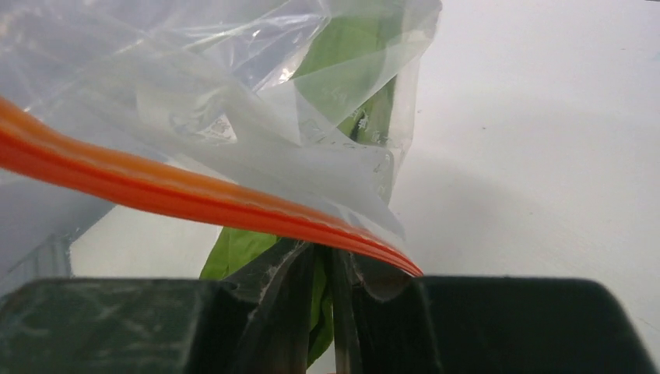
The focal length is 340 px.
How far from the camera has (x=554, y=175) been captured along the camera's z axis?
286 millimetres

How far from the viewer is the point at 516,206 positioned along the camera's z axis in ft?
0.93

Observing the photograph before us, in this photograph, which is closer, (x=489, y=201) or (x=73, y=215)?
(x=489, y=201)

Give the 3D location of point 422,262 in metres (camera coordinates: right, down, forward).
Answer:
(0.081, 0.066, 0.286)

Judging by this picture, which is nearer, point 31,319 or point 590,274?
point 31,319

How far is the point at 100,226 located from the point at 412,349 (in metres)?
0.60

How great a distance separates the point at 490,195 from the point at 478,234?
4.1cm

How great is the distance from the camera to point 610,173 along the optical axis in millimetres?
270

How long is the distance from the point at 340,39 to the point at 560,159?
0.25 metres

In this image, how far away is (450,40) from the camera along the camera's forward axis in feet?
1.45

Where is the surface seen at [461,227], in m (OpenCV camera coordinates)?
(0.116, 0.037, 0.291)

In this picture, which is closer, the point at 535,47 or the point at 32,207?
the point at 535,47

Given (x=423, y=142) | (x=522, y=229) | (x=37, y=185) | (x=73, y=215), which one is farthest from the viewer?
(x=73, y=215)

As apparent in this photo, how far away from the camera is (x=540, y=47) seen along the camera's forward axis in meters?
0.38

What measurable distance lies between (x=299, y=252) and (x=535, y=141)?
29.7 centimetres

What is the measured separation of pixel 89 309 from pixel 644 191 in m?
0.34

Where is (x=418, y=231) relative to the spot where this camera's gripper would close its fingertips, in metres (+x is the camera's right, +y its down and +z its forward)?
(0.085, 0.023, 0.155)

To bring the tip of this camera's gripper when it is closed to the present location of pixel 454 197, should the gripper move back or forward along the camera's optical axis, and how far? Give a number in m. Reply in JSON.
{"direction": "forward", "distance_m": 0.160}

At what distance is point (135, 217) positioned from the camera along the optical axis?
0.49m

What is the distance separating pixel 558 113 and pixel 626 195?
0.10 m

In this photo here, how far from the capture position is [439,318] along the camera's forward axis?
3.2cm

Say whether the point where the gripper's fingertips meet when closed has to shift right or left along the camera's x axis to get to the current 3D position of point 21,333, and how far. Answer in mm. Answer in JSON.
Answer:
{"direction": "left", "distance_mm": 25}

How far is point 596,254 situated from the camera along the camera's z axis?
241 millimetres

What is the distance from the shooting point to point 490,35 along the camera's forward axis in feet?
1.37

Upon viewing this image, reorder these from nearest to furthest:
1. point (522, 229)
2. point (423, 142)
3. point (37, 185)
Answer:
point (522, 229)
point (423, 142)
point (37, 185)

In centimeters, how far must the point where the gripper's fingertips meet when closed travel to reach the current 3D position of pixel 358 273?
6.4

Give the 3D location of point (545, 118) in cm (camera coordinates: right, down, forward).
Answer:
(21.1, -6.4, 32.1)
